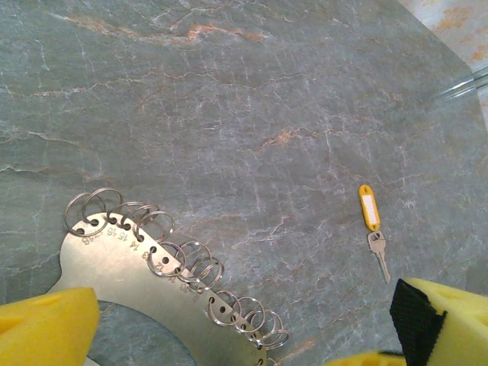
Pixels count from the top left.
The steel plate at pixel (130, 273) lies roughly 0.099 m from the fingertips.
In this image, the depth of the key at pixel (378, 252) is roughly 0.302 m.
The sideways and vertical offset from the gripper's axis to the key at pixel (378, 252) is 0.136 m right and 0.122 m down.
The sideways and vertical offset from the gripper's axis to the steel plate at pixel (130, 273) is 0.064 m left and 0.047 m down.
